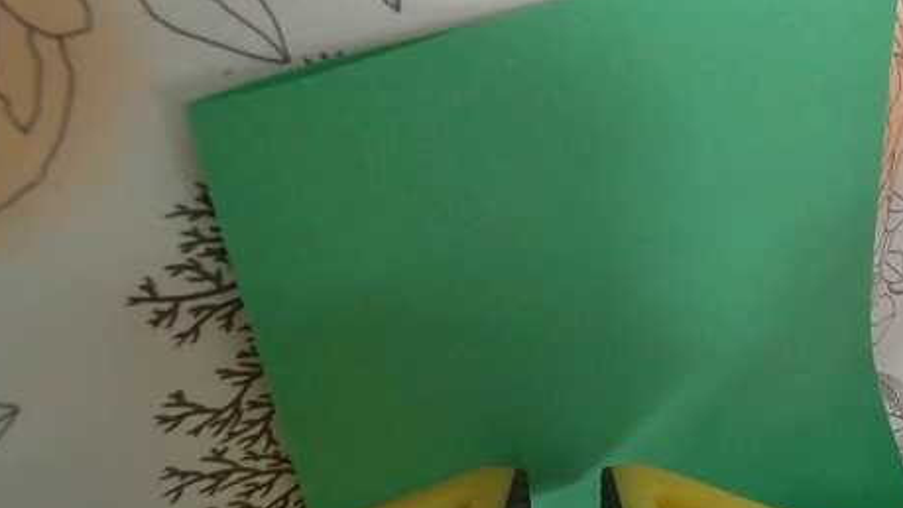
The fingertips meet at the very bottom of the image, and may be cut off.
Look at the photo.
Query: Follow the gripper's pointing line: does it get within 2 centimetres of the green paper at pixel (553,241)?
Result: No
